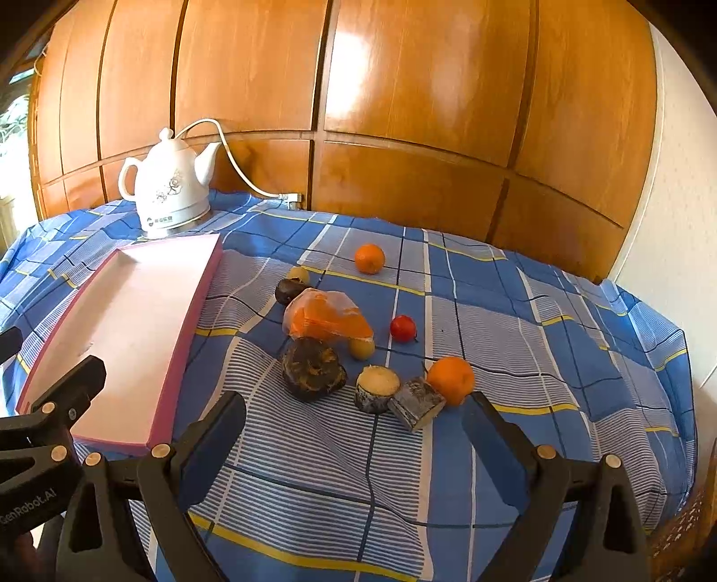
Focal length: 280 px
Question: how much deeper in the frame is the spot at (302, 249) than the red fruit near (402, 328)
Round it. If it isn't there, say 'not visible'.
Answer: approximately 5 inches

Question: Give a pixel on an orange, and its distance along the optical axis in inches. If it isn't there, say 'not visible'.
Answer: (451, 379), 8 inches

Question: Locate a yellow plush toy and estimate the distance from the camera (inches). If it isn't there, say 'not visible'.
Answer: not visible

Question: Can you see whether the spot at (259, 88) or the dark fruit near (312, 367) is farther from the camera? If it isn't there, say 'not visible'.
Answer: the spot at (259, 88)

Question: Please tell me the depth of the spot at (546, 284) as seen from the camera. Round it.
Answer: approximately 17 inches

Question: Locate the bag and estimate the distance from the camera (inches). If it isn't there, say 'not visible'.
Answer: (327, 316), 9 inches

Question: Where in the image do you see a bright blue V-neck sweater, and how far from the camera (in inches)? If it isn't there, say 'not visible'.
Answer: not visible

